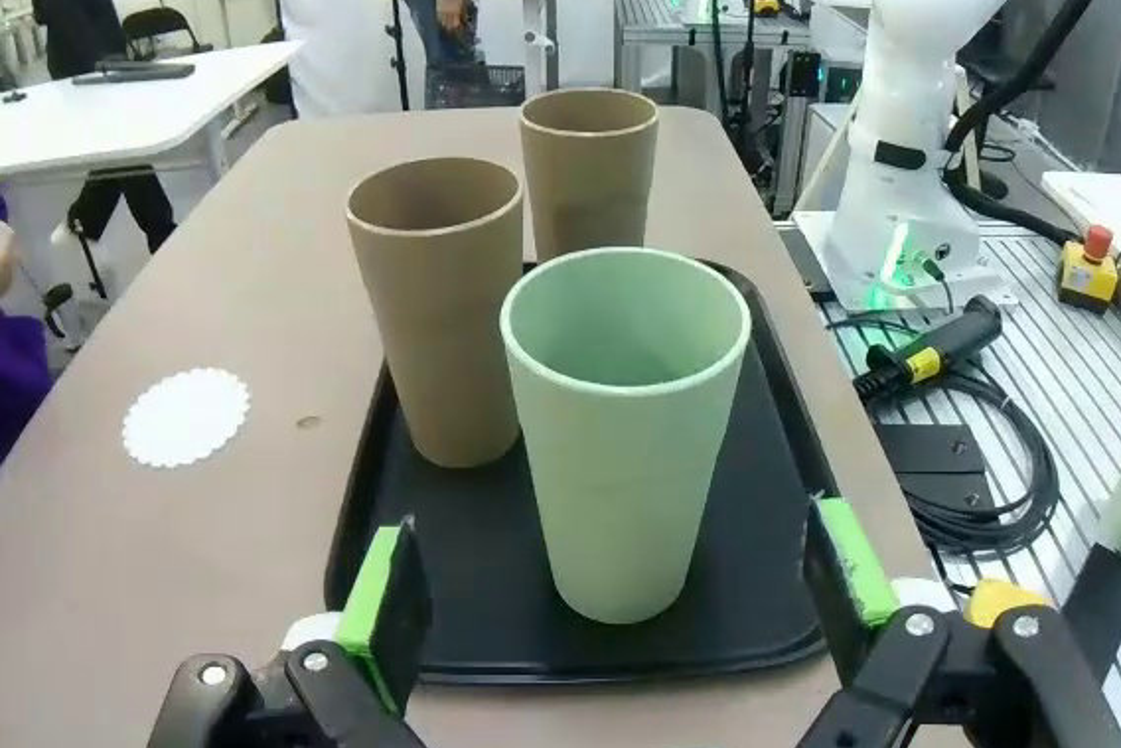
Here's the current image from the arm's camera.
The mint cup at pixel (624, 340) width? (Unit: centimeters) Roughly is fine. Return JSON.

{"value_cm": 7}

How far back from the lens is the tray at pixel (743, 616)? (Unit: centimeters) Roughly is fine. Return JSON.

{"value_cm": 31}

